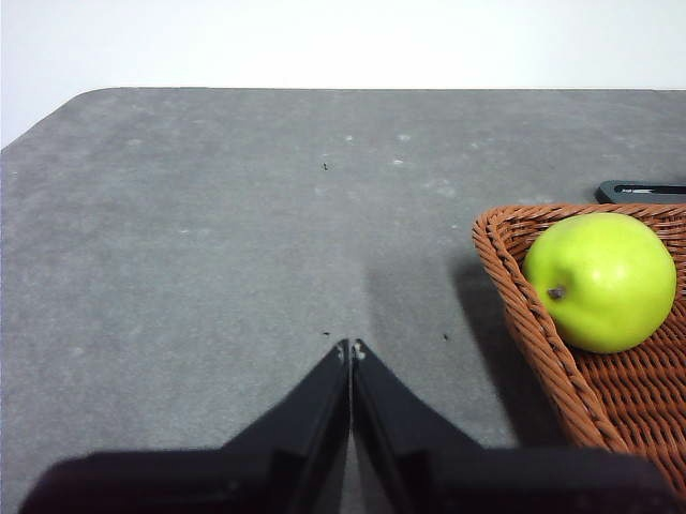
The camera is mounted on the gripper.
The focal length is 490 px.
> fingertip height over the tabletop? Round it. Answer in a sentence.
I'd estimate 0.11 m.
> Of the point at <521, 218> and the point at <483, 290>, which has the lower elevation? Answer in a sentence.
It's the point at <483, 290>.
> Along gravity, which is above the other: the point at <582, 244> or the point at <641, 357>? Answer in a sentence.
The point at <582, 244> is higher.
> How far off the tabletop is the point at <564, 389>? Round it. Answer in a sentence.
It's 0.06 m up.
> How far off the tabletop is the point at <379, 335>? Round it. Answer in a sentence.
Its height is 0.00 m.
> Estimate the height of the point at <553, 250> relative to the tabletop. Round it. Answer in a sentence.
It's 0.07 m up.
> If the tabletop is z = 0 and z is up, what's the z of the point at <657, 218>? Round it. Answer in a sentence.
It's 0.06 m up.
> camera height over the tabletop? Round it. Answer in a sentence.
It's 0.21 m up.
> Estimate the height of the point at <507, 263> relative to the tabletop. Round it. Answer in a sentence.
It's 0.06 m up.
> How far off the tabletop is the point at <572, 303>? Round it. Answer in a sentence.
It's 0.06 m up.
